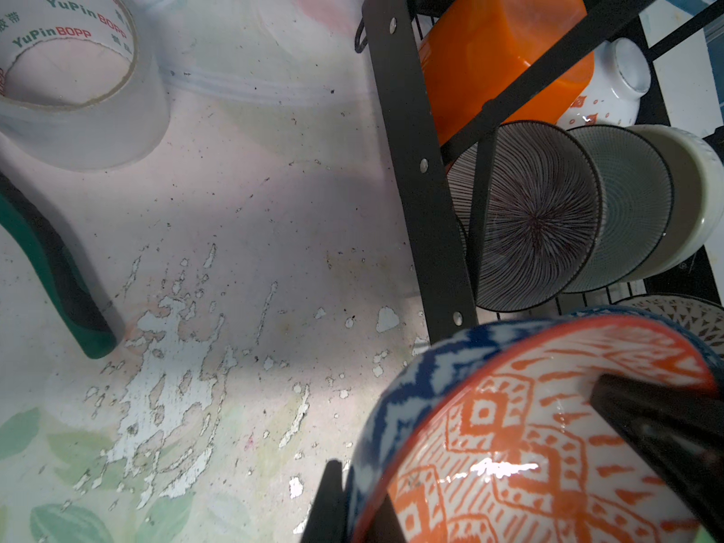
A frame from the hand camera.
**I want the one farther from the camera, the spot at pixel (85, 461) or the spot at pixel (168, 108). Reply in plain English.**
Of the spot at pixel (85, 461) and the spot at pixel (168, 108), the one with the larger depth is the spot at pixel (168, 108).

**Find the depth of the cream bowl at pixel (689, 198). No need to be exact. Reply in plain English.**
The cream bowl at pixel (689, 198) has a depth from the camera of 220 mm.

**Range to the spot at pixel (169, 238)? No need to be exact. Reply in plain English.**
The distance from the camera to the spot at pixel (169, 238) is 194 mm.

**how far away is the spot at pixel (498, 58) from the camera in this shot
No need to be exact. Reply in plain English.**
The range from the camera to the spot at pixel (498, 58) is 198 mm.

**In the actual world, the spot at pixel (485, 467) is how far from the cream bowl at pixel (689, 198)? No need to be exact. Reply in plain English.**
A straight line from the spot at pixel (485, 467) to the cream bowl at pixel (689, 198) would be 229 mm long.

